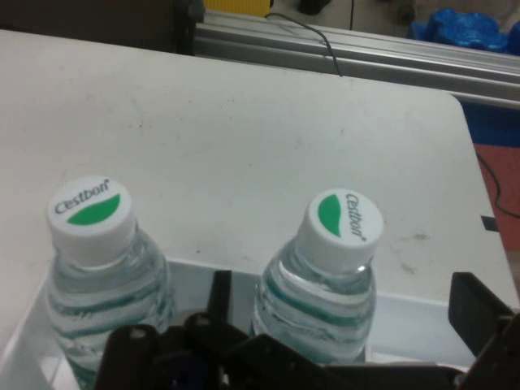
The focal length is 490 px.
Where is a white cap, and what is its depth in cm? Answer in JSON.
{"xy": [91, 218], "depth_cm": 17.9}
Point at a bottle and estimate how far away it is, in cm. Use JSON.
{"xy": [314, 300], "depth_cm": 21.5}
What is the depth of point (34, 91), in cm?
51.0
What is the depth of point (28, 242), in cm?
38.7
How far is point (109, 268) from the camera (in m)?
0.196
